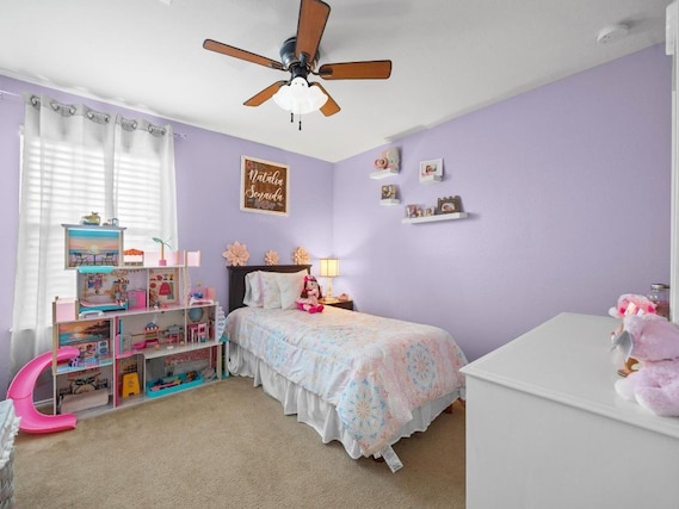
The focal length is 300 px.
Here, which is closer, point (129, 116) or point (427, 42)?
point (427, 42)

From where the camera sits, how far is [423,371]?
2175 mm

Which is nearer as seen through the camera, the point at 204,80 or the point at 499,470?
the point at 499,470

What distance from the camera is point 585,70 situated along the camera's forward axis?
246 centimetres

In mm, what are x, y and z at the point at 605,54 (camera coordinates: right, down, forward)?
(1911, -1445, 2262)

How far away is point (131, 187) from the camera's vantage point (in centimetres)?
289

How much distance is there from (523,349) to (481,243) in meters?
2.04

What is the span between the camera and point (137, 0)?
1.66 meters

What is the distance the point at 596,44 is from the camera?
2155 mm

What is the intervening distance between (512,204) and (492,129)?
763mm

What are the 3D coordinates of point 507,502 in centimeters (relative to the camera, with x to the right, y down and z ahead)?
(45, 67, 83)

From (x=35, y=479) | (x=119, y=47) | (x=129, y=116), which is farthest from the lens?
(x=129, y=116)

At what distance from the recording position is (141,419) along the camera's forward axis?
230 centimetres

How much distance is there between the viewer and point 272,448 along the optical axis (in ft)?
6.54

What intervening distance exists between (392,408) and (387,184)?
275 cm

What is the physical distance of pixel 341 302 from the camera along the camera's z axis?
410cm

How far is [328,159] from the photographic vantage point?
14.9 feet

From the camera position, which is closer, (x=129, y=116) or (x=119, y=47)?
(x=119, y=47)

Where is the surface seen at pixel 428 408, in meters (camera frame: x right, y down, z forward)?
(0.67, 1.16, 2.29)

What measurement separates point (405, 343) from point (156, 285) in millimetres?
2424

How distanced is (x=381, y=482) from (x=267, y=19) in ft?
9.35

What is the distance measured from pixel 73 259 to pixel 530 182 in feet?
12.9

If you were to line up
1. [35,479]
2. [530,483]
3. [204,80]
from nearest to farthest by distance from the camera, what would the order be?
[530,483], [35,479], [204,80]
